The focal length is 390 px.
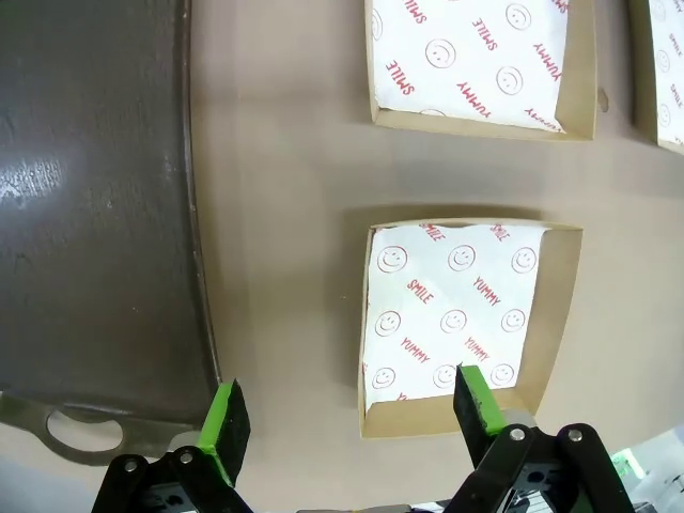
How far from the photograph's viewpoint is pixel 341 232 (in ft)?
0.73

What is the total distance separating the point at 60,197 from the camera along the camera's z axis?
19.8cm

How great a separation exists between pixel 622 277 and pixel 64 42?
0.42 m

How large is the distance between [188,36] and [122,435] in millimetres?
296

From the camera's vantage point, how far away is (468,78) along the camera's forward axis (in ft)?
0.63

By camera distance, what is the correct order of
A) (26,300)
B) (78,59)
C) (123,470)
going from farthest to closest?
(26,300), (78,59), (123,470)

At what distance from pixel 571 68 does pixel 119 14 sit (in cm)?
27.0

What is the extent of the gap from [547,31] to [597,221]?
0.13m

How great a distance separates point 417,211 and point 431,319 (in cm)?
7.2

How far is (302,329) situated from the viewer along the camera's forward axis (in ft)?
0.79

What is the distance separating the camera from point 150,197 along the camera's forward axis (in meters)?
0.20

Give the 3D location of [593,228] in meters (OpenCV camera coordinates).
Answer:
(0.176, -0.023, 0.231)

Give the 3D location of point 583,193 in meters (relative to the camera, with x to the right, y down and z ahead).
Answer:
(0.161, -0.045, 0.222)

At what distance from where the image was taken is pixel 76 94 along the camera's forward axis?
17.8cm

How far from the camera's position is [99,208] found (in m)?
0.20

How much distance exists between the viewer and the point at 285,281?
229mm

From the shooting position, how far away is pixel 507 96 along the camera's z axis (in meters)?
0.20

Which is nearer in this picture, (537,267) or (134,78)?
(134,78)

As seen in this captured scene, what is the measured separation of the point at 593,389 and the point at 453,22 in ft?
1.02

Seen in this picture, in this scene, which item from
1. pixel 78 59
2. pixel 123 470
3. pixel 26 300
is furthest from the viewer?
pixel 26 300

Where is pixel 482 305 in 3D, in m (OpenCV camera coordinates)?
(0.093, 0.029, 0.243)

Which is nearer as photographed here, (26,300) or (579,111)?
(579,111)

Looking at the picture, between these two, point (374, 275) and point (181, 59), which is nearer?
point (181, 59)
